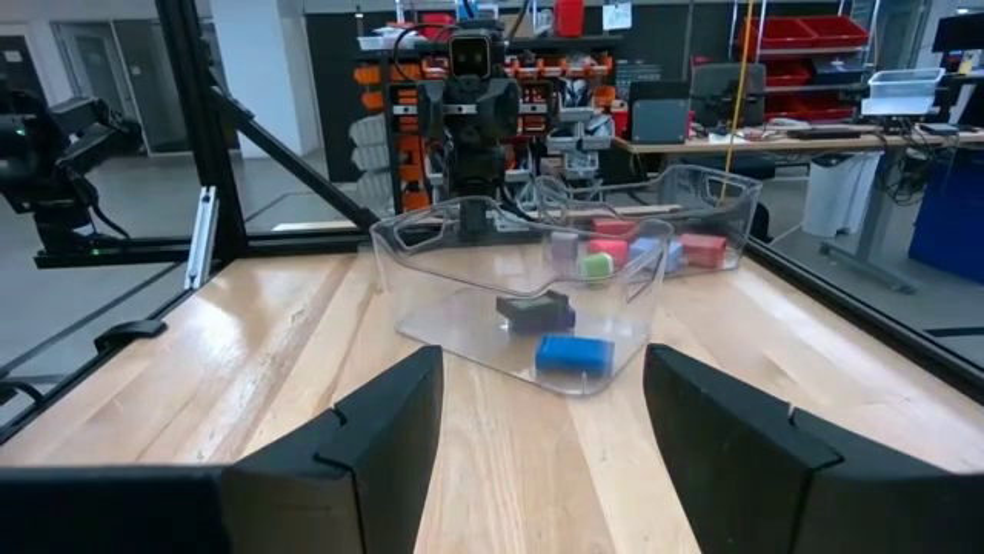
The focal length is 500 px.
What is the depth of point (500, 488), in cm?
30.2
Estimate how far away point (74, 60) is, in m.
4.33
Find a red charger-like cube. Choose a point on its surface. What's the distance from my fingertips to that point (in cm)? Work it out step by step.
Where the fingertips would meet: pixel (542, 363), depth ≈ 10.9 cm
Red charger-like cube: pixel (704, 246), depth ≈ 60.1 cm
Forward = object depth - fingertip depth = 60.1 - 10.9 = 49.2 cm
Right of the fingertips ≈ 24.5 cm
Down from the fingertips ≈ -5.7 cm
Total distance = sqrt(forward^2 + right^2 + down^2) = sqrt(49.2^2 + 24.5^2 + (-5.7)^2) = 55.3 cm
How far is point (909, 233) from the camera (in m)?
2.99
